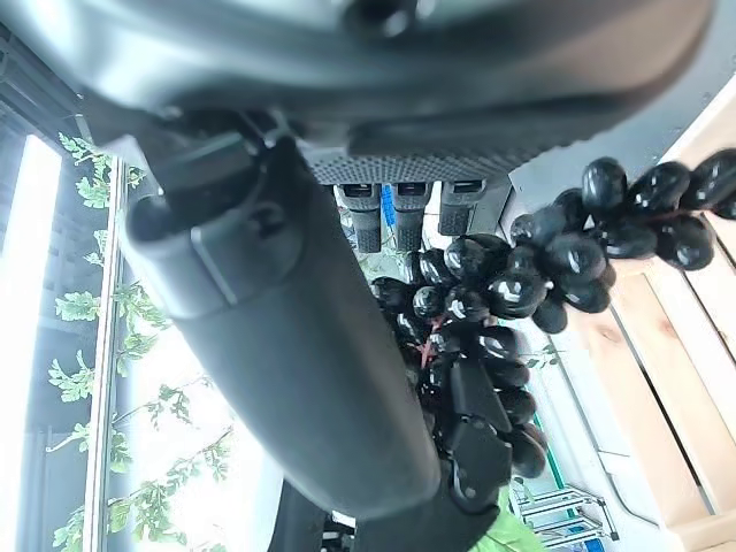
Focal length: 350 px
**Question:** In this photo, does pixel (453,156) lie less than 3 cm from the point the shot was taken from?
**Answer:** no

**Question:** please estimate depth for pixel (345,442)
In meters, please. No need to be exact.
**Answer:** about 0.08 m

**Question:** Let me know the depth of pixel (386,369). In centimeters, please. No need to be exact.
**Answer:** about 8 cm

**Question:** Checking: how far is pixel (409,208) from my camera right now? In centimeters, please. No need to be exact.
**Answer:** about 14 cm

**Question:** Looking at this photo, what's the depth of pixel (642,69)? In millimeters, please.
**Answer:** about 48 mm

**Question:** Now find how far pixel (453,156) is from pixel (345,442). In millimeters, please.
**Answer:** about 65 mm

